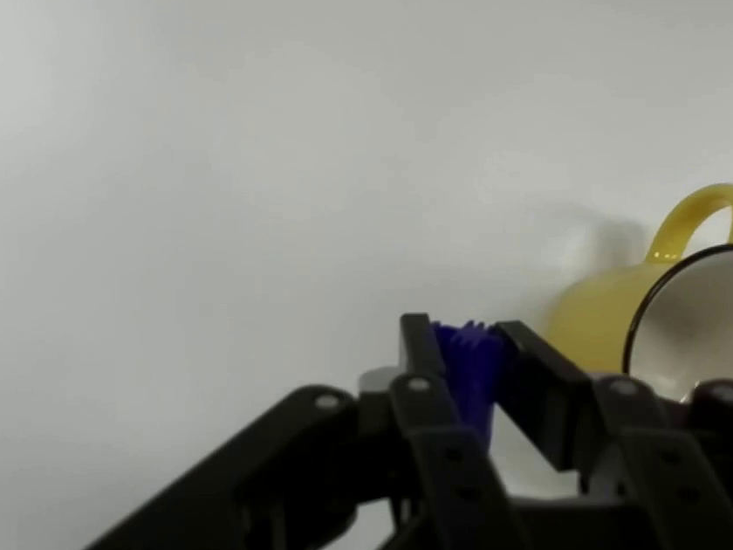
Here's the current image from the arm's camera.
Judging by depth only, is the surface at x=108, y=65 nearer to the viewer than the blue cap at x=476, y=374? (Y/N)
N.
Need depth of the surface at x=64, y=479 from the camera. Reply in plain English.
Estimated at 28.2 centimeters.
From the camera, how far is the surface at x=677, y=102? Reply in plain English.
It's 33.2 centimeters away.
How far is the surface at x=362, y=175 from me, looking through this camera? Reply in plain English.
It's roughly 30.8 centimeters from the lens.
